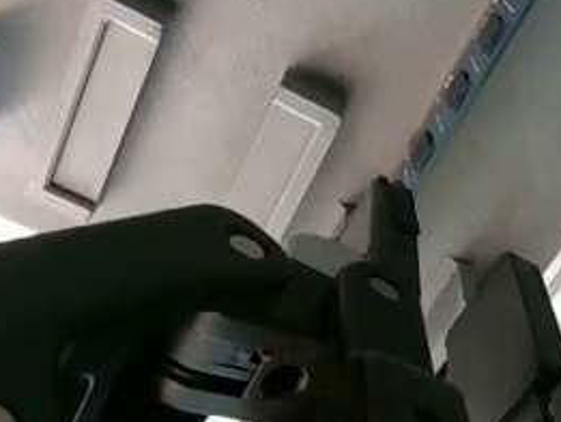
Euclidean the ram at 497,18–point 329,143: 5.5 cm
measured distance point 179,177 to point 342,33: 5.9 cm
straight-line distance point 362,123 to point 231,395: 12.9 cm
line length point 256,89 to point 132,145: 3.7 cm
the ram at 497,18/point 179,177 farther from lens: point 179,177
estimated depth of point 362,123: 22.6 cm
